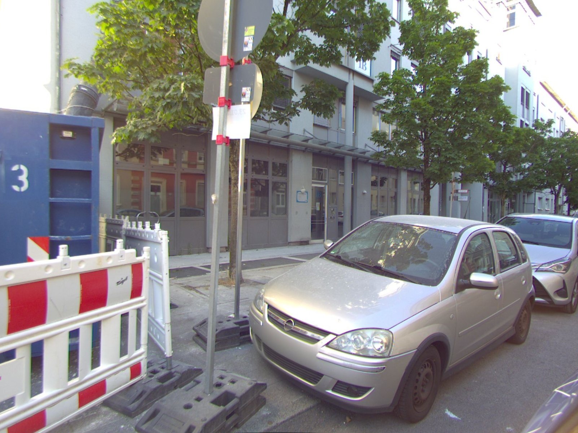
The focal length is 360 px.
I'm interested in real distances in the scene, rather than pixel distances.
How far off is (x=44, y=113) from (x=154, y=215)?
3.49 m

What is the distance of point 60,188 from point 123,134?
2.50 meters

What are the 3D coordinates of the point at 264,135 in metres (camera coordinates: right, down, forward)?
(-0.72, -2.30, 10.55)

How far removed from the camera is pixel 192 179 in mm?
18298

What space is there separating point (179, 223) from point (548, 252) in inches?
330

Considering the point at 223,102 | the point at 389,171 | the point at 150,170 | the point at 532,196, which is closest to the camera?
the point at 223,102

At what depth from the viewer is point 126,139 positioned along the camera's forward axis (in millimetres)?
5431

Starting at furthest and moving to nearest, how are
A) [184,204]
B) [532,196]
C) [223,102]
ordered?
[532,196] > [184,204] > [223,102]

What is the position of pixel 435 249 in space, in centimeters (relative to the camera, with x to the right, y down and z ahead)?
(138, 30, 343)

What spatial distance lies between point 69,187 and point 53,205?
191 mm

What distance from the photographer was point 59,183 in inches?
118

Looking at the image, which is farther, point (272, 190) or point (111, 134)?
point (272, 190)

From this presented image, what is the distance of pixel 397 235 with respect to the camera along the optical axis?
12.6ft

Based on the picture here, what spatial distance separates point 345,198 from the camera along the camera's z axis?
1421 cm

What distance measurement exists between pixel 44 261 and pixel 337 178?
13.0 meters

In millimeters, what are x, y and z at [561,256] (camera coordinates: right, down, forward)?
(4271, 597, 5761)

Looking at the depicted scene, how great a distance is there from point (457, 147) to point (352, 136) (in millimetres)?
4335

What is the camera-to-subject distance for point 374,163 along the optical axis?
1687 centimetres

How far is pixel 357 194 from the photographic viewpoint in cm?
1584

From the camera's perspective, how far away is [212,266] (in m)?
8.22

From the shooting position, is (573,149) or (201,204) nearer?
(201,204)

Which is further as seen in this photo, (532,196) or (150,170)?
(532,196)

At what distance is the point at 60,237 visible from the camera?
9.56ft
